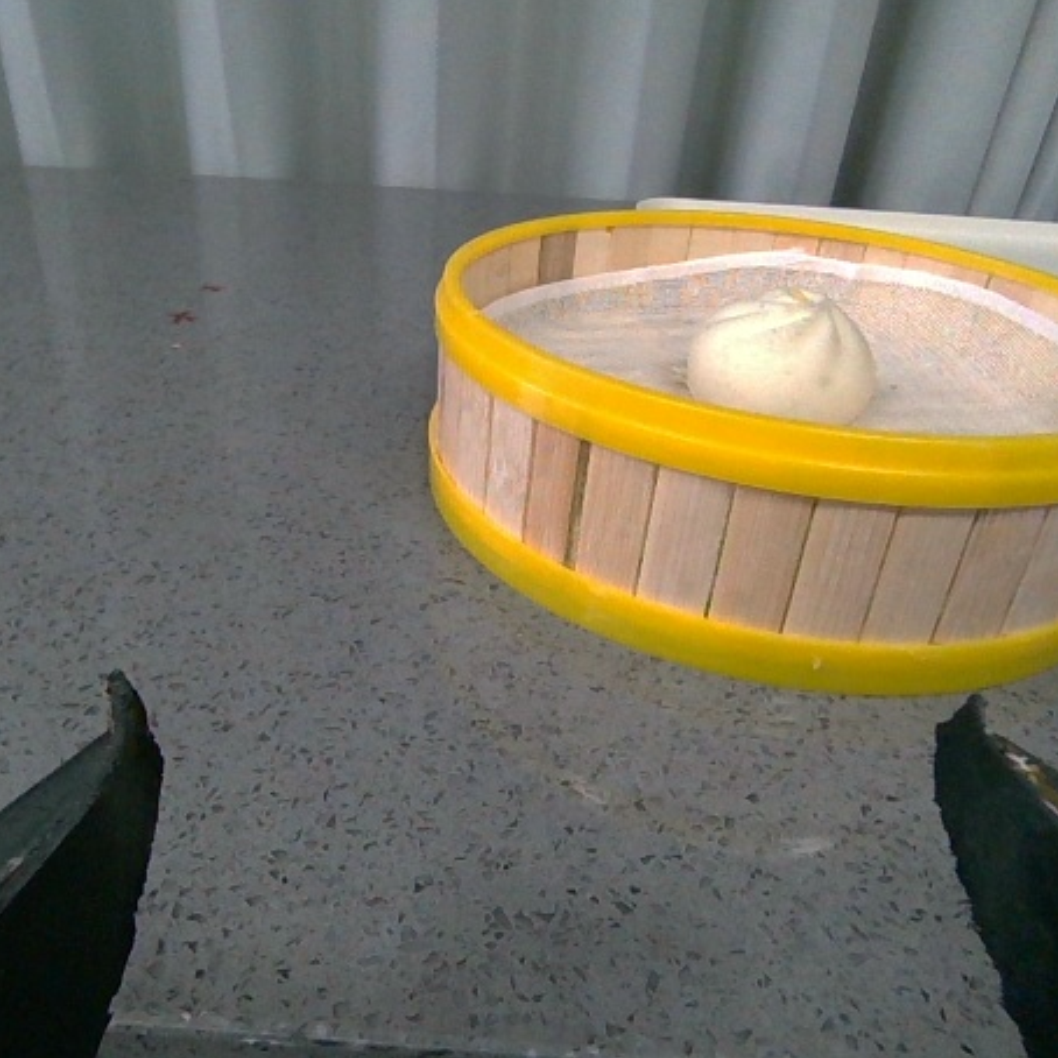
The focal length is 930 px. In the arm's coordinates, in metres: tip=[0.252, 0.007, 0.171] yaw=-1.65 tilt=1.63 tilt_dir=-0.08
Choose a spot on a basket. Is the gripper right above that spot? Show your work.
Basket: at (1017, 357)
Where the gripper would land: below the picture
Error right in the picture ~ 0.195 m
Error up in the picture ~ 0.247 m
Picture right, in the arm's axes = (cos(yaw), sin(yaw)) = (cos(-1.65), sin(-1.65)) = (-0.079, -0.997)
Picture up, in the arm's axes = (-sin(yaw), cos(yaw)) = (0.997, -0.079)
Move = error right * picture right + error up * picture up = 0.195 * (-0.079, -0.997) + 0.247 * (0.997, -0.079) = (0.231, -0.214) m
Goal = tip + move = (0.252, 0.007) + (0.231, -0.214) = (0.483, -0.207) m
Distance to move = sqrt(0.231**2 + (-0.214)**2) = 0.315 m
Lined up (within 0.02 m)? 0.315 >= 0.02, so no
